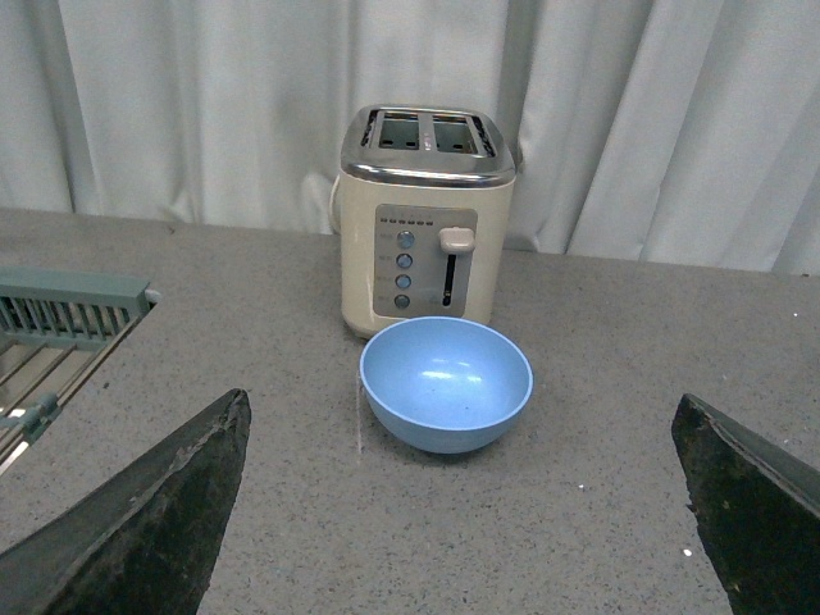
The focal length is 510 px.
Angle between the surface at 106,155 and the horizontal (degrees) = 83
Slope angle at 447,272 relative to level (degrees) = 87
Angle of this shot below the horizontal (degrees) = 32
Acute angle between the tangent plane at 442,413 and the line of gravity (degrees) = 89
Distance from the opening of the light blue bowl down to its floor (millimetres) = 53
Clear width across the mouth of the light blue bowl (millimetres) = 131
